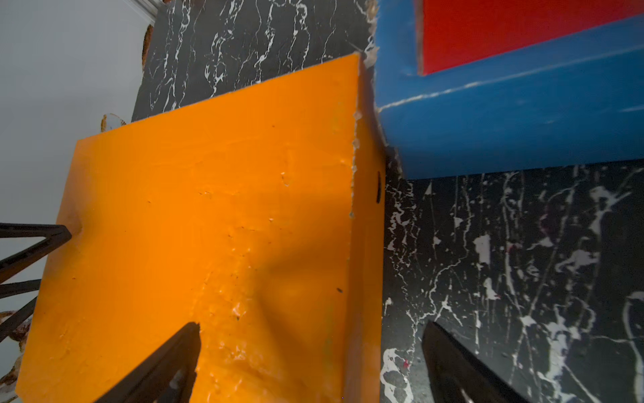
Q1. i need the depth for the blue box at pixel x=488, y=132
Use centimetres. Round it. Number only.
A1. 12

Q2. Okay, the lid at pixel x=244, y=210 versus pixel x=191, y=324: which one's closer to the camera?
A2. pixel x=191, y=324

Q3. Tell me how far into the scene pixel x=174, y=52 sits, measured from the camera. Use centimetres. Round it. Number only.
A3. 43

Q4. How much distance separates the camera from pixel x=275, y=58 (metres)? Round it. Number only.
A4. 0.31

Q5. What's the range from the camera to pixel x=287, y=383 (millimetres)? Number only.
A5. 102

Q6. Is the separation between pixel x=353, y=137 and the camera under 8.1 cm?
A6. no

